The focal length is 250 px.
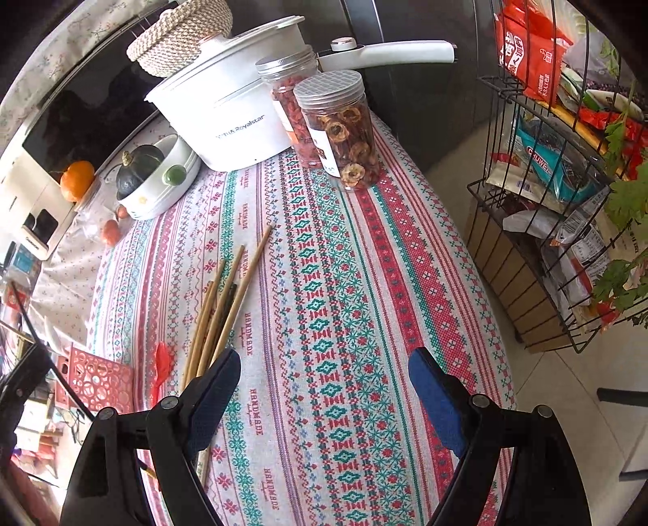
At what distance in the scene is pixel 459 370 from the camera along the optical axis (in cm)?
14.9

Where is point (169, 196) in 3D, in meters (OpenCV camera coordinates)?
(-0.239, -0.134, 0.310)

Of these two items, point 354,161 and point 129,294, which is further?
point 129,294

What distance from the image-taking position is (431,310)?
17.6 cm

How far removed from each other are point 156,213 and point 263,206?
0.206 metres

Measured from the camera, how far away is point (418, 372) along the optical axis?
0.101 m

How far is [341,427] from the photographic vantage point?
0.161 meters

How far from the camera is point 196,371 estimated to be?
8.21 inches

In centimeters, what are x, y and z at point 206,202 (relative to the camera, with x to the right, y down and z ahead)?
(-17.0, -11.7, 31.2)

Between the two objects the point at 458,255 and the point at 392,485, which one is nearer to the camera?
the point at 392,485

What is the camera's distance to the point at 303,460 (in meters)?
0.156

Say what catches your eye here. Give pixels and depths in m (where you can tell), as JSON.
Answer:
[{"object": "holder", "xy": [97, 380]}, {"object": "wooden chopsticks", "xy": [227, 291], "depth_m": 0.236}]

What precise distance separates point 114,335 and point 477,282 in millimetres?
456

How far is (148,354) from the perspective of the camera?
238mm

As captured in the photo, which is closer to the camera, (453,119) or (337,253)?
(337,253)

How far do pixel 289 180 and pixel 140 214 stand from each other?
0.839 feet

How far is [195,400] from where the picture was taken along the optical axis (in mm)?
72

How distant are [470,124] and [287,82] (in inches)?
27.41
